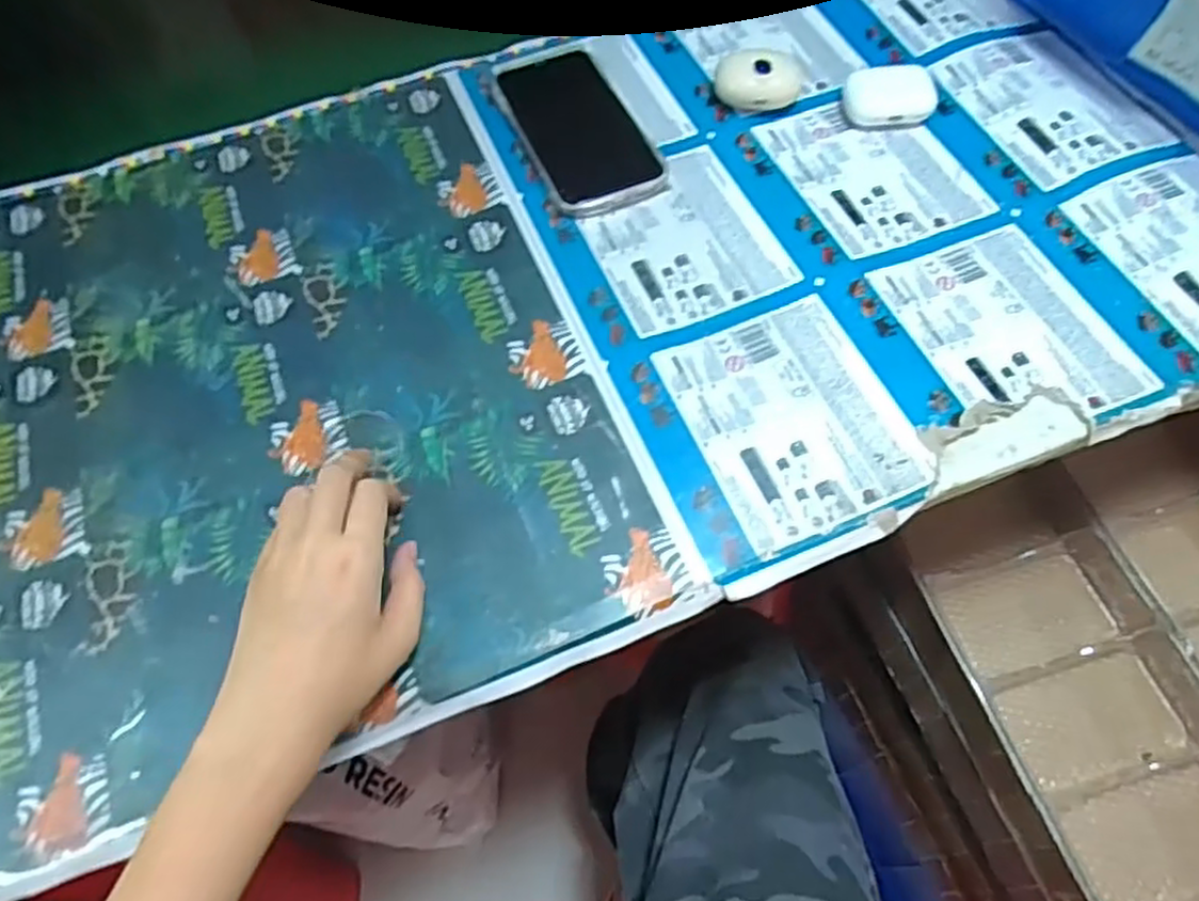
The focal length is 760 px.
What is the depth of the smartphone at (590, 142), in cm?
52.3
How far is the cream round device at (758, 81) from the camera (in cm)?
52.4
